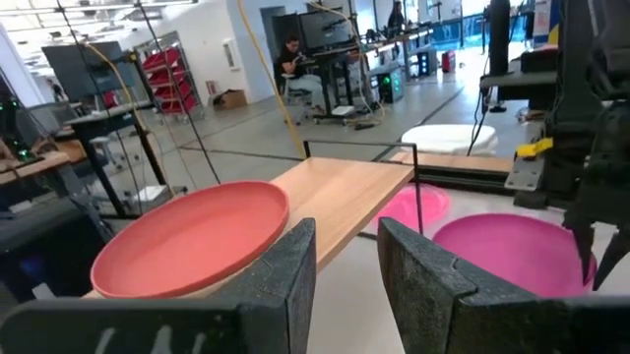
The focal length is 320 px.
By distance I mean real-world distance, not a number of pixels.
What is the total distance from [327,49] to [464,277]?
4.724 m

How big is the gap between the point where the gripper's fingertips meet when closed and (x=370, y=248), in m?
0.476

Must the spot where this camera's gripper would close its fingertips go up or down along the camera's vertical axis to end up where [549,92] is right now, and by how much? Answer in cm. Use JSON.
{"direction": "up", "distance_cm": 25.2}

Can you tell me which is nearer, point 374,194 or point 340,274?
point 374,194

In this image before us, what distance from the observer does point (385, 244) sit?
9.5 centimetres

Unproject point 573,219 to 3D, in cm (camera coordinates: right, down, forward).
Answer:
(29.1, 4.6, 35.9)

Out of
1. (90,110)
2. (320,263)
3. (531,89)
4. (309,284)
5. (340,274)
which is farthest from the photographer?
(90,110)

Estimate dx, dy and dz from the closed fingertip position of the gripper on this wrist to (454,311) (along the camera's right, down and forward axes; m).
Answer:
(0.015, 0.005, -0.051)

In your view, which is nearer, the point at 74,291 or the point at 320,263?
the point at 320,263

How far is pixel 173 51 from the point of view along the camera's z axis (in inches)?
231.10

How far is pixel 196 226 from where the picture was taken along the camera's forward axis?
1.207ft

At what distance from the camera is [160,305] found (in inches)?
1.35

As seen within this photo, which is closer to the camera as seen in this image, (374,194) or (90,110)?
(374,194)

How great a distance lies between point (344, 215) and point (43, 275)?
2.344 metres

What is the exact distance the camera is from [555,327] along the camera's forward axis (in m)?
0.037

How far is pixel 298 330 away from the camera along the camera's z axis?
73 millimetres

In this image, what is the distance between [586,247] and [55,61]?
2.972 m

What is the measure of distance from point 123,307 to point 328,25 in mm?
4839

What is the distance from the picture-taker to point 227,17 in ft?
18.656

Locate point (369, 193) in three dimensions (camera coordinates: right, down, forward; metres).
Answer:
(0.068, 0.018, 0.420)

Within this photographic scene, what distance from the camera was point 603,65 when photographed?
345mm

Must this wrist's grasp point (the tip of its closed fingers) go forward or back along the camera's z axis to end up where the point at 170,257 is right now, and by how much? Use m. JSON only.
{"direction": "forward", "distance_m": 0.207}

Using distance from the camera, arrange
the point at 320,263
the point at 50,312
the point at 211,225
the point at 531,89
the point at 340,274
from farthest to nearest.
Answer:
the point at 531,89 > the point at 340,274 > the point at 211,225 > the point at 320,263 > the point at 50,312

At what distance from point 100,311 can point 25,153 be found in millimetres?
2926

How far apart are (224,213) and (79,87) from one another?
2.638 meters

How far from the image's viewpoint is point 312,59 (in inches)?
169.34

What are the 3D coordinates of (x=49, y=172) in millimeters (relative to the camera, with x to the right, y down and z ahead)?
(-1978, -50, 2323)
